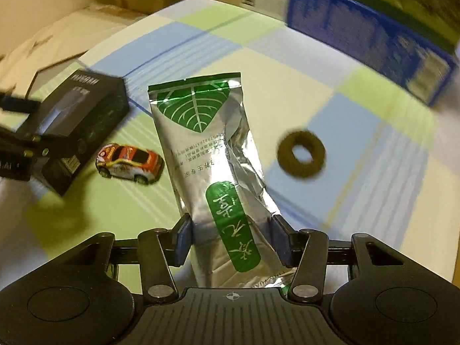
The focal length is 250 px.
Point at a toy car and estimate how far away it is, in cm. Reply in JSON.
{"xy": [130, 163], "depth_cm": 19.3}
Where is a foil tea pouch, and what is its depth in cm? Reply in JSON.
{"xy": [213, 156], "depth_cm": 13.3}
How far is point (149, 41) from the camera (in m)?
0.331
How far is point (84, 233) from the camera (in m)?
0.172
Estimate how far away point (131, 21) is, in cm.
93.3
